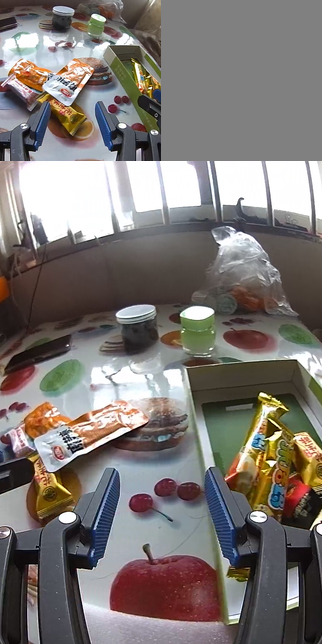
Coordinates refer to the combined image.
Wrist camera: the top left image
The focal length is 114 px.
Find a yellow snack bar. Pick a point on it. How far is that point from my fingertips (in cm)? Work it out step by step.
Where the fingertips would meet: at (71, 105), depth: about 13.1 cm
Yellow snack bar: at (68, 115), depth: about 16.1 cm
Ahead = object depth - fingertip depth = 16.1 - 13.1 = 3.0 cm
Right of the fingertips: about -0.5 cm
Down from the fingertips: about 2.5 cm
Total distance = sqrt(ahead^2 + right^2 + down^2) = sqrt(3.0^2 + (-0.5)^2 + 2.5^2) = 3.9 cm
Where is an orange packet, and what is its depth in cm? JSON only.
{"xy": [28, 74], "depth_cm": 20.4}
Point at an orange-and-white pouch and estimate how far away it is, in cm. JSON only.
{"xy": [68, 80], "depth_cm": 20.1}
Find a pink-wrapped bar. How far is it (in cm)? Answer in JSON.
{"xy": [21, 90], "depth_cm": 16.9}
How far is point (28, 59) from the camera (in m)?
0.238
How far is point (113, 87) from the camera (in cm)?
23.5
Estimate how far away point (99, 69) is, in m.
0.262
